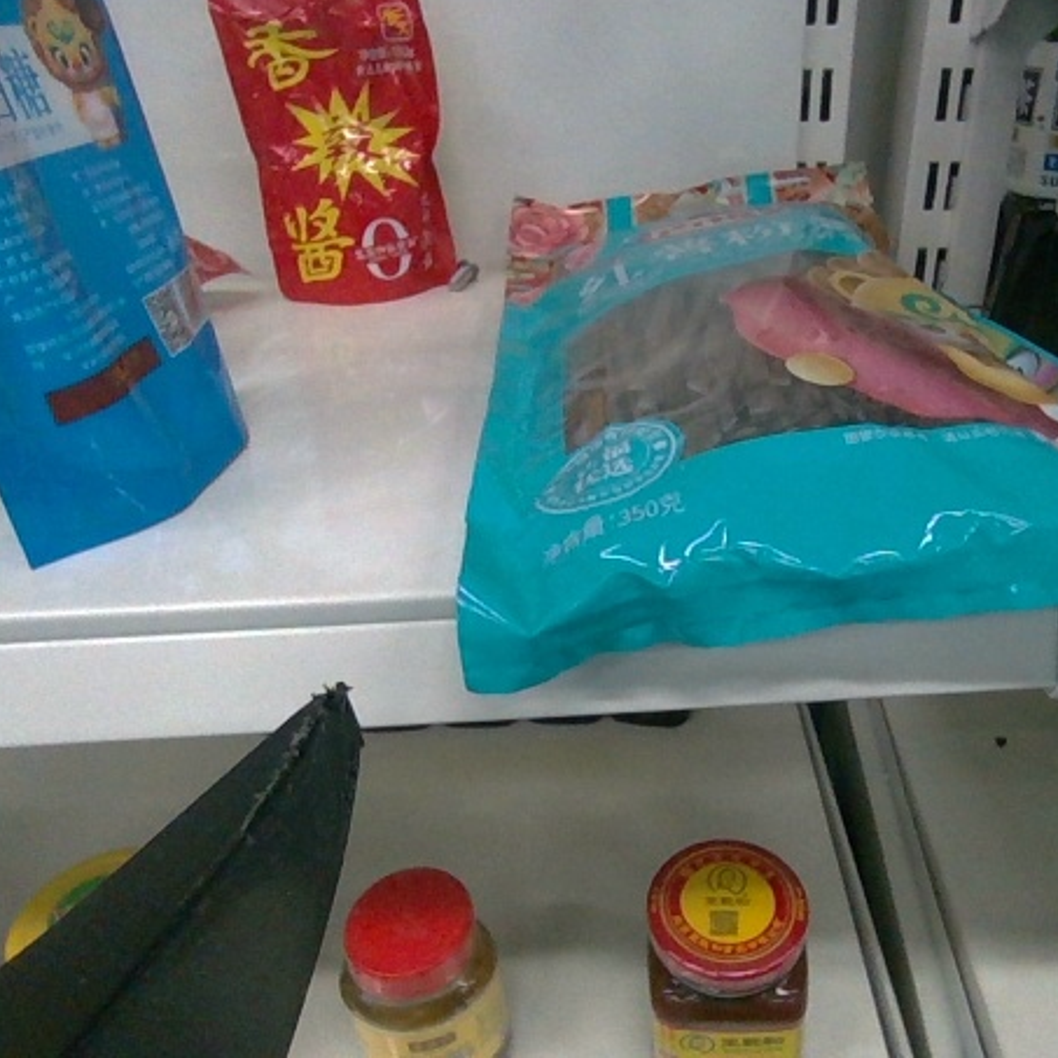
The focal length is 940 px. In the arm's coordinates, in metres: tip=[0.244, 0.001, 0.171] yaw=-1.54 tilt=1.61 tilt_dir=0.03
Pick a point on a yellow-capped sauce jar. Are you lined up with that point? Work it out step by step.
Yellow-capped sauce jar: pixel (727, 954)
Going straight down, the gripper lands: below the image
Gap right in the image ≈ 0.019 m
Gap up in the image ≈ 0.175 m
Image right, in the arm's axes = (cos(yaw), sin(yaw)) = (cos(-1.54), sin(-1.54)) = (0.031, -1.000)
Image up, in the arm's axes = (-sin(yaw), cos(yaw)) = (1.000, 0.031)
Move = gap right × image right + gap up × image up = 0.019 × (0.031, -1.000) + 0.175 × (1.000, 0.031) = (0.176, -0.014) m
Goal = tip + move = (0.244, 0.001) + (0.176, -0.014) = (0.420, -0.013) m
Distance to move = √(0.176² + (-0.014)²) = 0.177 m
Lined up (within 0.02 m)? 0.177 ≥ 0.02, so no
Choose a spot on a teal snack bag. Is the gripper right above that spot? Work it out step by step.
Teal snack bag: pixel (820, 475)
Going straight down, the gripper lands: below the image
Gap right in the image ≈ 0.033 m
Gap up in the image ≈ 0.132 m
Image right, in the arm's axes = (cos(yaw), sin(yaw)) = (cos(-1.54), sin(-1.54)) = (0.031, -1.000)
Image up, in the arm's axes = (-sin(yaw), cos(yaw)) = (1.000, 0.031)
Move = gap right × image right + gap up × image up = 0.033 × (0.031, -1.000) + 0.132 × (1.000, 0.031) = (0.133, -0.029) m
Goal = tip + move = (0.244, 0.001) + (0.133, -0.029) = (0.377, -0.028) m
Distance to move = √(0.133² + (-0.029)²) = 0.136 m
Lined up (within 0.02 m)? 0.136 ≥ 0.02, so no
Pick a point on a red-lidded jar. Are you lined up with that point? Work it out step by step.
Red-lidded jar: pixel (426, 965)
Going straight down, the gripper lands: below the image
Gap right in the image ≈ -0.104 m
Gap up in the image ≈ 0.170 m
Image right, in the arm's axes = (cos(yaw), sin(yaw)) = (cos(-1.54), sin(-1.54)) = (0.031, -1.000)
Image up, in the arm's axes = (-sin(yaw), cos(yaw)) = (1.000, 0.031)
Move = gap right × image right + gap up × image up = -0.104 × (0.031, -1.000) + 0.170 × (1.000, 0.031) = (0.167, 0.109) m
Goal = tip + move = (0.244, 0.001) + (0.167, 0.109) = (0.411, 0.110) m
Distance to move = √(0.167² + 0.109²) = 0.199 m
Lined up (within 0.02 m)? 0.199 ≥ 0.02, so no
